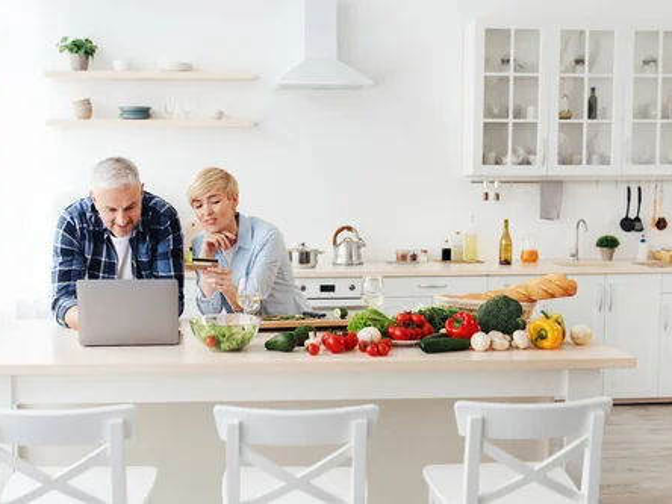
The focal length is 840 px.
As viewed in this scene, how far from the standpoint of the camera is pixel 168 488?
3.00 meters

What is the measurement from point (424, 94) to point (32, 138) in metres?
2.66

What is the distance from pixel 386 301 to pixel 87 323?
271 cm

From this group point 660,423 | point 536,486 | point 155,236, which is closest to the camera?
point 536,486

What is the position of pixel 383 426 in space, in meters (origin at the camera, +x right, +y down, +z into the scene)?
(0.17, 0.62, 3.01)

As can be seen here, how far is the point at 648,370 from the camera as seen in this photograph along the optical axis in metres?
5.55

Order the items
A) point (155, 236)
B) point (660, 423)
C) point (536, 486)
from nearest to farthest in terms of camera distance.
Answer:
point (536, 486)
point (155, 236)
point (660, 423)

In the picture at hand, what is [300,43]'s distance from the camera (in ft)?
18.1

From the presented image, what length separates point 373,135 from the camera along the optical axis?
5851 millimetres

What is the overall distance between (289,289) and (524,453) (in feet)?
3.92

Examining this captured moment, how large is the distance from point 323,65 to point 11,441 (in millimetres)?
3631

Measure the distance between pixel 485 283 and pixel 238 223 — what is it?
232cm

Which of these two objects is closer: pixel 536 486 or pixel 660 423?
pixel 536 486

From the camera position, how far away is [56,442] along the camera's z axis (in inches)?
85.6

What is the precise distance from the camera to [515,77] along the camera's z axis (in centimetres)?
566

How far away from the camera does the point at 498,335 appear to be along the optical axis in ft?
9.37

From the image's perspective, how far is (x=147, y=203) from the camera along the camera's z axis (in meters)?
3.31

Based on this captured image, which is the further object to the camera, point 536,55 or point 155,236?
point 536,55

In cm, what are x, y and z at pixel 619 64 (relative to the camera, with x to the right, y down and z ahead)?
(190, -126, 570)

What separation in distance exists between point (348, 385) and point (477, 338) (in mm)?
458

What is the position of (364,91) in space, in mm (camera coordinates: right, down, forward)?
(192, -1104, 5810)

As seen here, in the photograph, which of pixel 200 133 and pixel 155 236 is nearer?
pixel 155 236

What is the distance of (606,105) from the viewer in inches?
227
